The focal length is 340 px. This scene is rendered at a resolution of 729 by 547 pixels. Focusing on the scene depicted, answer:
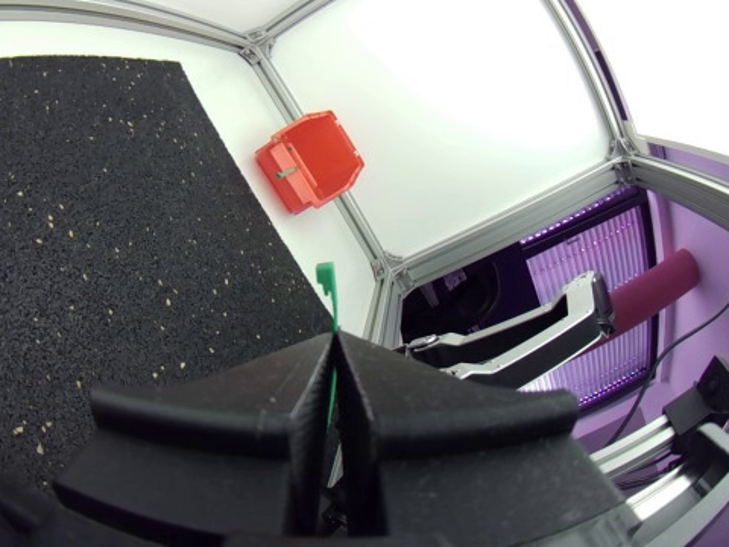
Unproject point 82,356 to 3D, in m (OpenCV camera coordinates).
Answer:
(-0.197, 0.064, 0.180)

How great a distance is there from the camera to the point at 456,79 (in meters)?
0.709

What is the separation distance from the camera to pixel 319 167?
73.3 centimetres

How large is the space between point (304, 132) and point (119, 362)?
616mm

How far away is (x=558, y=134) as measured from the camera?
0.727 m

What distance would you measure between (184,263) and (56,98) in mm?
225

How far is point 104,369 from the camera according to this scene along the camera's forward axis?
193 mm

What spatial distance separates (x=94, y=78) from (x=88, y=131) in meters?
0.084

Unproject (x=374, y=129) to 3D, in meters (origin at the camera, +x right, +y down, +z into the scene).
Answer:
(0.029, -0.348, 0.789)

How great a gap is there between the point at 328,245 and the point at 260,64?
494 mm

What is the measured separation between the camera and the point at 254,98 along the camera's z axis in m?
0.658

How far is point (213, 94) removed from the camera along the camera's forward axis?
499 mm

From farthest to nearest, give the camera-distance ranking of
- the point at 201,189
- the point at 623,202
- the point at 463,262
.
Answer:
the point at 623,202 → the point at 463,262 → the point at 201,189

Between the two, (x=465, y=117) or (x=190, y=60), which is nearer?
(x=190, y=60)

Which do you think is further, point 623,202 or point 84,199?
point 623,202

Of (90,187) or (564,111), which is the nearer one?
(90,187)

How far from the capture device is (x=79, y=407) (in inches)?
6.35

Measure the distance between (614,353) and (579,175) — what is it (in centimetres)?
324.3

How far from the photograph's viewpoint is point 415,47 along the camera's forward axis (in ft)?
2.254

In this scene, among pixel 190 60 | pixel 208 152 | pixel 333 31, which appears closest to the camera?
pixel 208 152

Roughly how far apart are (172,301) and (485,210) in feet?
2.519

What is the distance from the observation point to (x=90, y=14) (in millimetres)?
241

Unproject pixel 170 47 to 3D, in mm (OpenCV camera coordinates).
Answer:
(-320, -378, 419)
